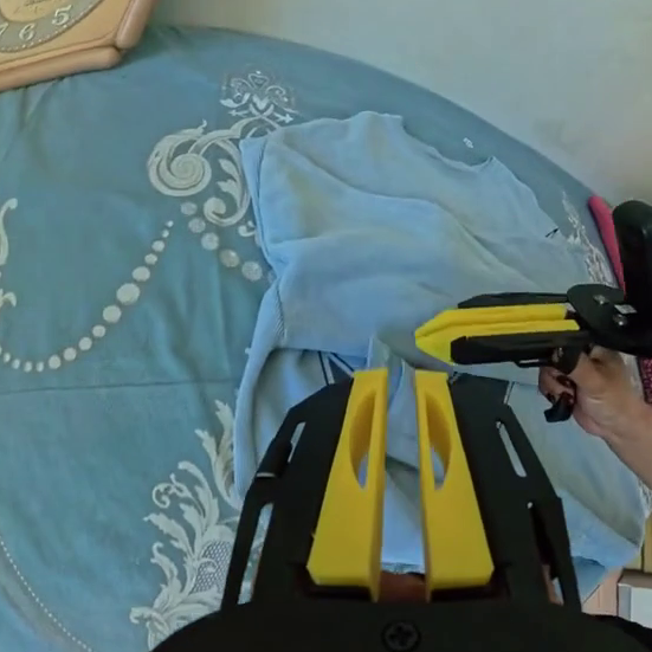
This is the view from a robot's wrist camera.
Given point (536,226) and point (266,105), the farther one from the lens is point (536,226).
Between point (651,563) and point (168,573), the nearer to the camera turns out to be point (168,573).
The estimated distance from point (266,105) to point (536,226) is 54.1 centimetres.
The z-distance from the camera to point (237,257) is 32.8 centimetres.
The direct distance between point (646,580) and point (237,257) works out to 280.8 centimetres.
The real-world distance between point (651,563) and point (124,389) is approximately 278.4 centimetres.
